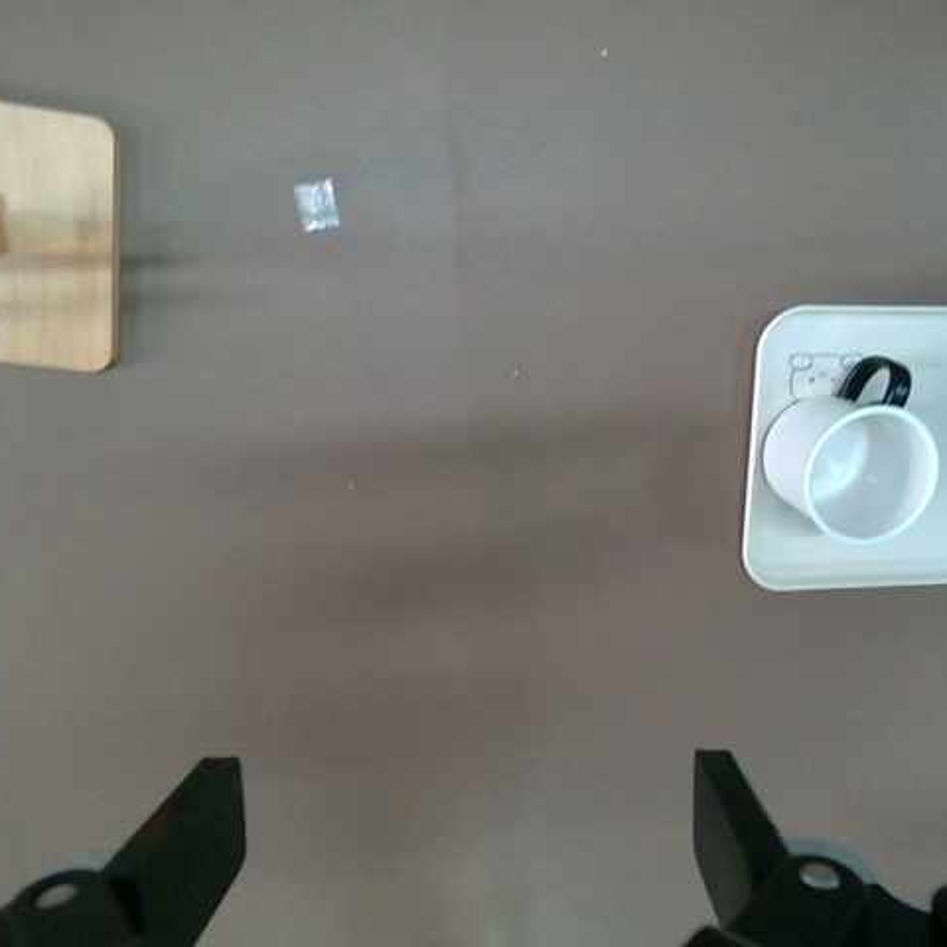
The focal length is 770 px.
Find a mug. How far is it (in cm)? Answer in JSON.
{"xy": [855, 464], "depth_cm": 59.4}
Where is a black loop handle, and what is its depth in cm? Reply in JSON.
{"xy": [859, 375], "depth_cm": 55.4}
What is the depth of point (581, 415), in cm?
56.0
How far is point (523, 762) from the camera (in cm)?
62.3
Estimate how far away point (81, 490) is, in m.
0.534
